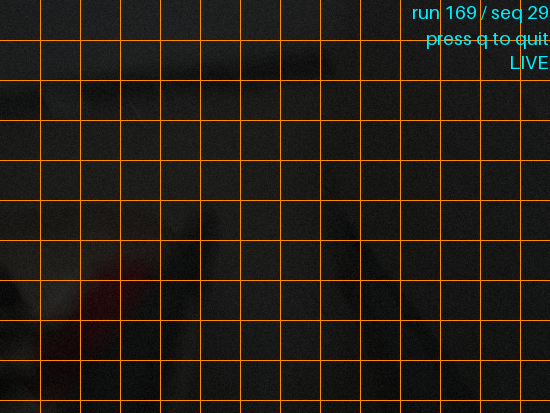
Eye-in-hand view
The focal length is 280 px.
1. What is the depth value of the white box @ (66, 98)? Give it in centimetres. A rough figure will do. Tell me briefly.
67 cm.
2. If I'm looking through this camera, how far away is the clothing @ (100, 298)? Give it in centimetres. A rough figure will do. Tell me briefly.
Looks like 31 cm.
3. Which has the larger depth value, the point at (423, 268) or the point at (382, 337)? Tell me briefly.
The point at (423, 268), I'd say.
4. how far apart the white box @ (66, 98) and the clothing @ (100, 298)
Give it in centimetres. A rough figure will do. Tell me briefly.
It's about 61 cm.
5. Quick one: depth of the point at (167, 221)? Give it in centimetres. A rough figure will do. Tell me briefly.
Roughly 48 cm.
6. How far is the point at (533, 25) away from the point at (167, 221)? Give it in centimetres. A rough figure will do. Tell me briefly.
approx 49 cm
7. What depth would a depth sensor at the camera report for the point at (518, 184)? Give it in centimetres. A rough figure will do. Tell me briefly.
The point at (518, 184) sits about 10 cm away.
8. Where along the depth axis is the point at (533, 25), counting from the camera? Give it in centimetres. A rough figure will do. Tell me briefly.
The depth is 12 cm.
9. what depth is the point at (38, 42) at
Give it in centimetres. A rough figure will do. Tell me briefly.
Depth: 55 cm.
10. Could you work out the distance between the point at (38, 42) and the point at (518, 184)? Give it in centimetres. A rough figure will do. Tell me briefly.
Just about 81 cm.
